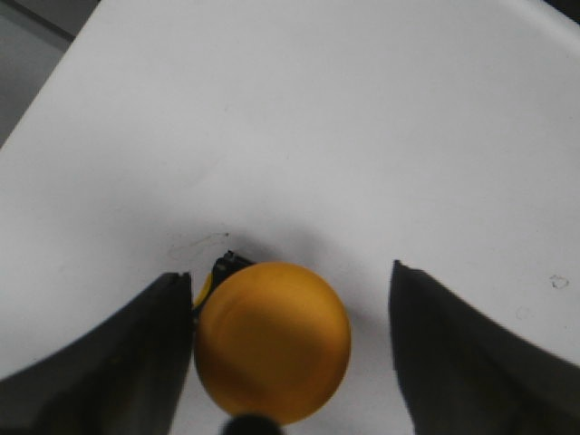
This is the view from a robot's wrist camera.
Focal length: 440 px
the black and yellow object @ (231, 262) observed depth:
0.14m
